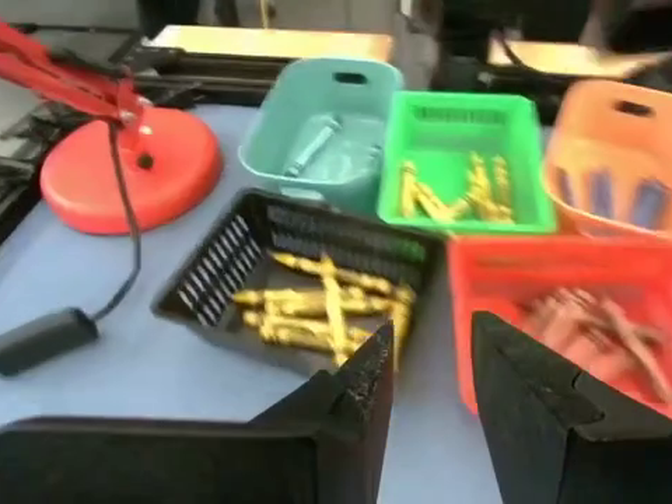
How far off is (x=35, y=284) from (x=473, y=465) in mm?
336

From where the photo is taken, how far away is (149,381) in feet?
0.985

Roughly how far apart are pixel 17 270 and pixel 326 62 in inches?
11.99

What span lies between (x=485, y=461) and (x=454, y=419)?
0.028 m

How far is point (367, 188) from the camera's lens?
1.083 feet

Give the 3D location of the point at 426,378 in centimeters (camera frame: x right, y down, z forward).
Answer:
(5.7, 8.0, 28.1)

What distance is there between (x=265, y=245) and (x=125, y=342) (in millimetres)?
115

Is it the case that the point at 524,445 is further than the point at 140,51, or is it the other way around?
the point at 140,51

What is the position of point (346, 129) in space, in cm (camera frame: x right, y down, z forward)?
(1.1, -11.7, 43.7)

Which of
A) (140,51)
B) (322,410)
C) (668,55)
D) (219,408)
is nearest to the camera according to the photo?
(322,410)

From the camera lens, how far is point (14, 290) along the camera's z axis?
35.9 cm

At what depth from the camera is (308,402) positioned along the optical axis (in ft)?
0.212

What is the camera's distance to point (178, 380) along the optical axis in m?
0.299

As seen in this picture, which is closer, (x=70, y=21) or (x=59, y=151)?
(x=59, y=151)

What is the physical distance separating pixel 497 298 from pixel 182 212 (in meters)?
0.263

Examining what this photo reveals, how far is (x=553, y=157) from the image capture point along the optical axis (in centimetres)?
32.0

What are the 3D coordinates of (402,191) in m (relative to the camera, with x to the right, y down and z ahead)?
(0.054, -0.049, 0.361)

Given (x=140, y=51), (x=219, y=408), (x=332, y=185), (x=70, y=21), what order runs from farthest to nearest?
(x=70, y=21)
(x=140, y=51)
(x=332, y=185)
(x=219, y=408)

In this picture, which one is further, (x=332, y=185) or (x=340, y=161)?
(x=340, y=161)

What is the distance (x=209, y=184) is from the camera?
0.406 meters

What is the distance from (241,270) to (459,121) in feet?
0.738

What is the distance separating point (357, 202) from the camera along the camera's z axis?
33.5cm

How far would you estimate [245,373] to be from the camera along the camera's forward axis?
29.7 cm
